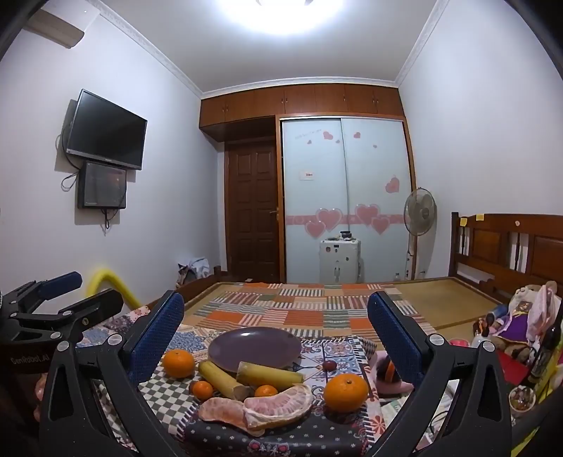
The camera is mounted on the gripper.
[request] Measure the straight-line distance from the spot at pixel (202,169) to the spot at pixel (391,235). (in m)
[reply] 2.400 meters
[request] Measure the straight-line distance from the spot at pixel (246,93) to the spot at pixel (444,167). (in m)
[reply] 2.348 meters
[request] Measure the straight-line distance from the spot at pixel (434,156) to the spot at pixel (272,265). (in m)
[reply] 2.399 meters
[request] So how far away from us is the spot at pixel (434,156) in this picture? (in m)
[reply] 1.532 meters
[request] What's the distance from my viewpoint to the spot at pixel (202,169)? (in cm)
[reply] 260.6 centimeters
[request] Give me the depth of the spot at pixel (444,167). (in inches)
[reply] 54.2 inches
